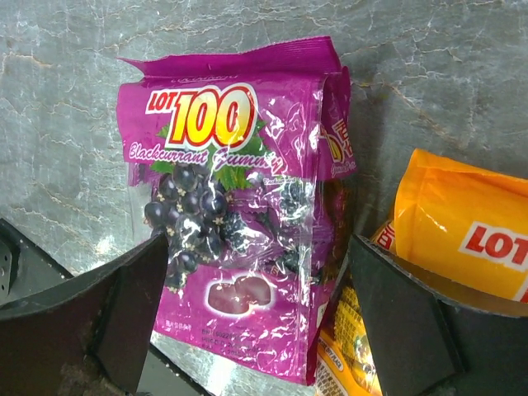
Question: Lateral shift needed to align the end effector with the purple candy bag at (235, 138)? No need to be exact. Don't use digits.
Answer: one centimetre to the left

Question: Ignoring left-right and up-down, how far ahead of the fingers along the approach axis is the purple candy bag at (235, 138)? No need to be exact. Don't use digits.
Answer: four centimetres

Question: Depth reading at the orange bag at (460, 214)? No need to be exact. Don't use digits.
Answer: eleven centimetres

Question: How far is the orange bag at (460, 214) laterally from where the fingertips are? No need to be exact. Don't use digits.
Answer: seven centimetres to the right

